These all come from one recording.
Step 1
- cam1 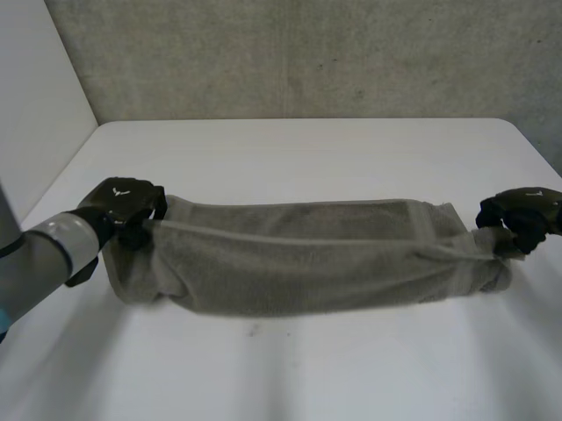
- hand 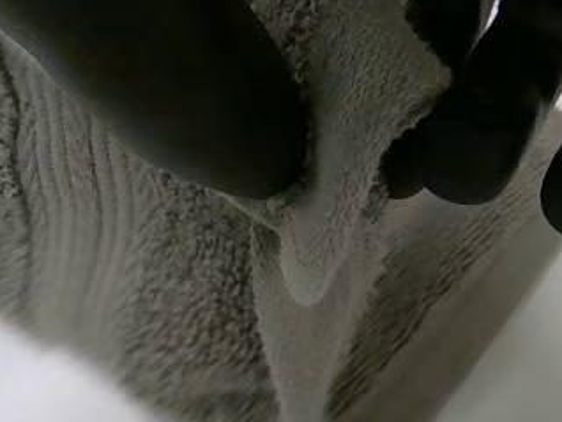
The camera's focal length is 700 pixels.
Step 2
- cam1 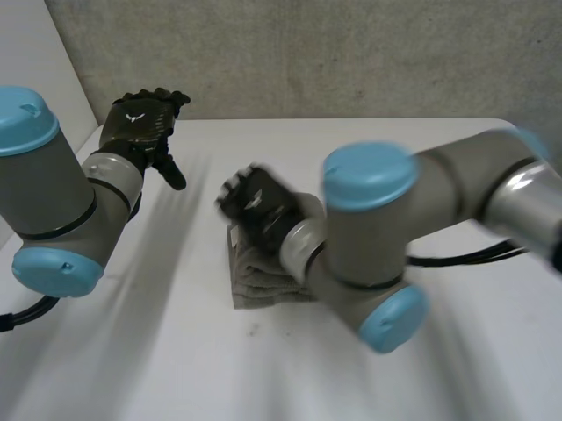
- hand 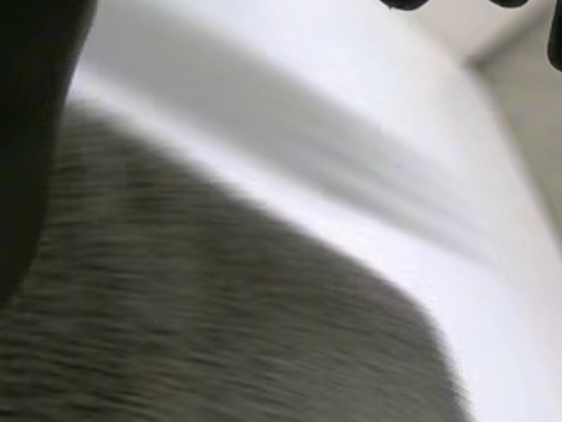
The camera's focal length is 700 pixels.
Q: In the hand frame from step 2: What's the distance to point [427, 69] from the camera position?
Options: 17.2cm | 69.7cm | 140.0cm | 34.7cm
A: 69.7cm
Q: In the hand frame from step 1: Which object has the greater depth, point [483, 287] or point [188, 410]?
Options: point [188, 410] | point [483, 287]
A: point [483, 287]
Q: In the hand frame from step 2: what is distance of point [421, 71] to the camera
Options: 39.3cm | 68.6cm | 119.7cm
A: 68.6cm
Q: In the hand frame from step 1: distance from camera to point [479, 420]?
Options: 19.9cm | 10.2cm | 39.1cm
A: 19.9cm
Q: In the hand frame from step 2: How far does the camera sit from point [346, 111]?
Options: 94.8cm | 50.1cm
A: 50.1cm
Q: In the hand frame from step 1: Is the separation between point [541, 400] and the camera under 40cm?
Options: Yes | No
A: Yes
